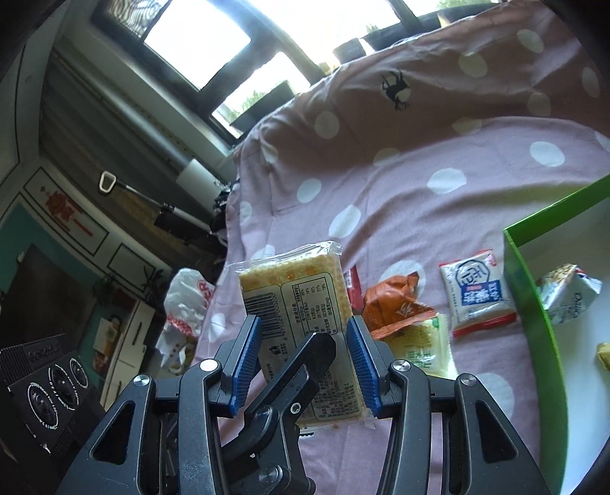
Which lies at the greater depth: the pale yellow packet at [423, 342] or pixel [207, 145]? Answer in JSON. {"answer": "pixel [207, 145]"}
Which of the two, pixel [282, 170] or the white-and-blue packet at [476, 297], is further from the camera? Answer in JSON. {"answer": "pixel [282, 170]"}
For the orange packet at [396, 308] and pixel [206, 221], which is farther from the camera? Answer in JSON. {"answer": "pixel [206, 221]"}
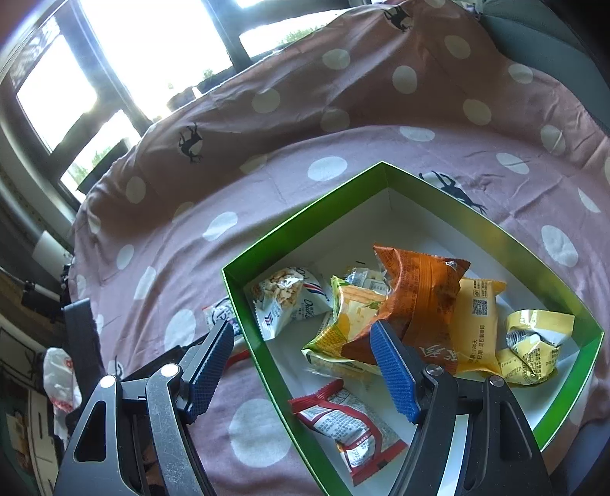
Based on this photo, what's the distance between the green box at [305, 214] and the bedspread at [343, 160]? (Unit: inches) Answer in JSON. {"answer_in": 8}
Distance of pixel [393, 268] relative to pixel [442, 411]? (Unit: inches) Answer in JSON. {"answer_in": 4}
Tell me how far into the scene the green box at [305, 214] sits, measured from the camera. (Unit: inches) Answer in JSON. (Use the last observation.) {"answer_in": 9}
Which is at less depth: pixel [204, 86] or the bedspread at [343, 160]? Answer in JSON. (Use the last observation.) {"answer": "bedspread at [343, 160]"}
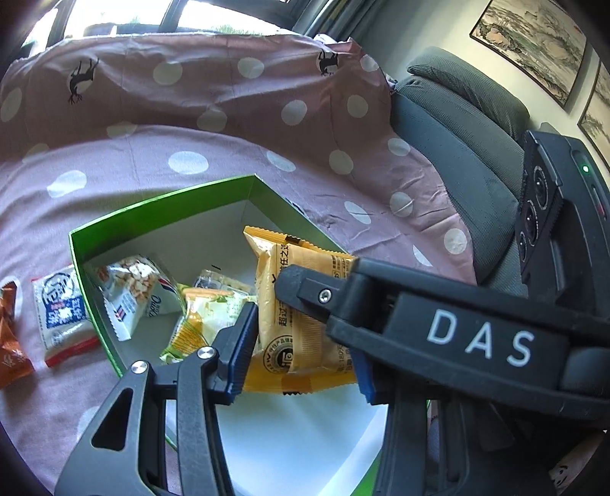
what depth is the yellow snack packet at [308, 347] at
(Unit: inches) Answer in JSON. {"answer_in": 4}
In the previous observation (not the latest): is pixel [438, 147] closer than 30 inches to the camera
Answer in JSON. {"answer": true}
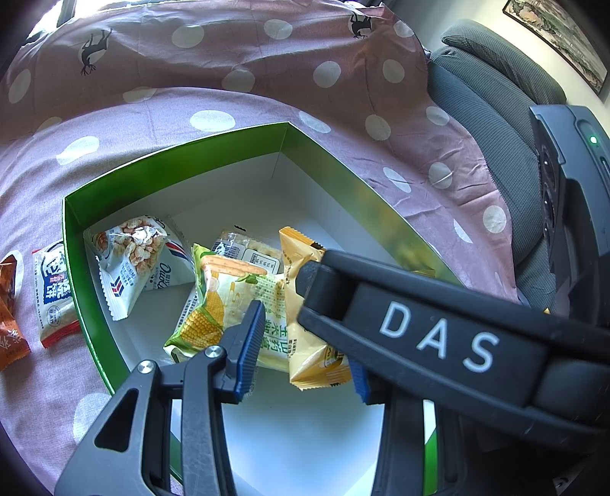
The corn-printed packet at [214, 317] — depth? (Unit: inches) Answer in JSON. {"answer_in": 4}
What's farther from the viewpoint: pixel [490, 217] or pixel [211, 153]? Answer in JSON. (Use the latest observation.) {"answer": "pixel [490, 217]"}
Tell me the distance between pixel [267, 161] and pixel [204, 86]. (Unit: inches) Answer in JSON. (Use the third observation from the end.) {"answer_in": 37}
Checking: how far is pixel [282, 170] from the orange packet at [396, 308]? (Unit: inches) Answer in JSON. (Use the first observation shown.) {"answer_in": 19}
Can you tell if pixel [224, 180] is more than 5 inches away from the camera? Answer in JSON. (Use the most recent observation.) {"answer": true}
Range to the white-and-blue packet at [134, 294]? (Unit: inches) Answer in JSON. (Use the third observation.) {"answer_in": 5}
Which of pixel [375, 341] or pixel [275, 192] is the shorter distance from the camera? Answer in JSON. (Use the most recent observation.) {"answer": "pixel [375, 341]"}
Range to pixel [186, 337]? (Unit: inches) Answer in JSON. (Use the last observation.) {"answer_in": 4}
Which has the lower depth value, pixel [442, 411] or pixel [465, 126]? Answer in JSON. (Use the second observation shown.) {"answer": "pixel [442, 411]"}
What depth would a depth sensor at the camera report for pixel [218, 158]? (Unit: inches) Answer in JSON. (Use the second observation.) {"answer_in": 19}
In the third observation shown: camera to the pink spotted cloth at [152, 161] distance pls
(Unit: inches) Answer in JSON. {"answer_in": 11}
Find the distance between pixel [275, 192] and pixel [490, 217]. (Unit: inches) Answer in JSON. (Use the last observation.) {"answer_in": 21}
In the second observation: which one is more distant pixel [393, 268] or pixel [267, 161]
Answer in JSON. {"answer": "pixel [267, 161]"}
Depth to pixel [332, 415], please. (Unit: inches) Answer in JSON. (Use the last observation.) {"answer_in": 5}
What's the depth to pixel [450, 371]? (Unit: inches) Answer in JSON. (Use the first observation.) {"answer_in": 6}
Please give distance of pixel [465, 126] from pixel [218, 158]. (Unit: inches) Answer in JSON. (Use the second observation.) {"answer_in": 22}
